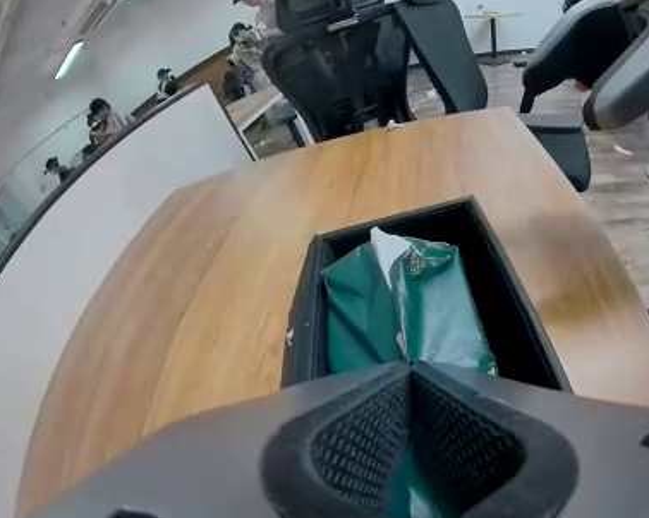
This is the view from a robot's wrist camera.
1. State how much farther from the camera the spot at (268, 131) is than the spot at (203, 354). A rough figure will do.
approximately 308 centimetres
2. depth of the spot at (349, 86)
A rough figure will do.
approximately 79 centimetres
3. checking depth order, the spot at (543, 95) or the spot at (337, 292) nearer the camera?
the spot at (337, 292)
